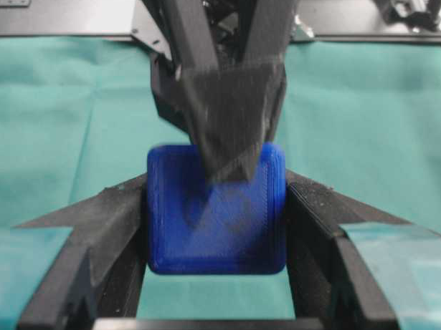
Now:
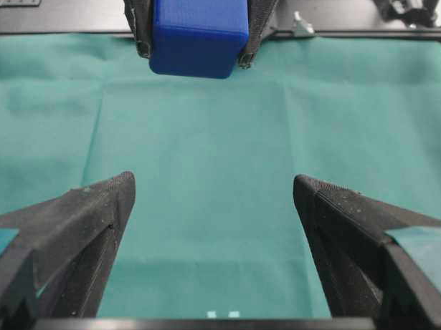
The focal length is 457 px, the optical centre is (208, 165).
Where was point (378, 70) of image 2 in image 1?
[380, 76]
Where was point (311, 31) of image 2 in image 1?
[311, 36]
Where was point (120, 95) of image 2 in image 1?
[111, 102]
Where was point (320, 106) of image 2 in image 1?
[320, 114]
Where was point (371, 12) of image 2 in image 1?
[372, 15]
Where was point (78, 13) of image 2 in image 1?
[69, 14]
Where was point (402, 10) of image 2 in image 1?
[405, 13]
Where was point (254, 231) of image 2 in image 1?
hidden
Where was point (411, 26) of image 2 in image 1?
[415, 30]
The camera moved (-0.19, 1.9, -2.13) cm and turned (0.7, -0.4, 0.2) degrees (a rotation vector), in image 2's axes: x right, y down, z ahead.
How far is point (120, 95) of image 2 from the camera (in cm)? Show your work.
Match in image 1: (111, 102)
Lens distortion: small
With the camera's turn undone = (111, 102) rotated by (-0.7, 0.4, -0.2) degrees = (114, 108)
Parallax in y = 108 - 95 = 13 px
Pixels from centre = 108 - 165 = -57 px
Depth = (focal length * move down - pixels from centre * move ahead) / parallax = (457 * 1.9 - (-57) * (-2.13)) / 13 = (868.3 - 121.41) / 13 = 746.89 / 13 = 57.5 cm
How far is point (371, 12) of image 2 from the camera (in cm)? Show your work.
Match in image 1: (372, 15)
Lens distortion: small
With the camera's turn undone = (372, 15) rotated by (-0.7, 0.4, -0.2) degrees = (374, 20)
Parallax in y = 20 - 12 = 8 px, too small to triangulate
Depth by eye: about 69.7 cm
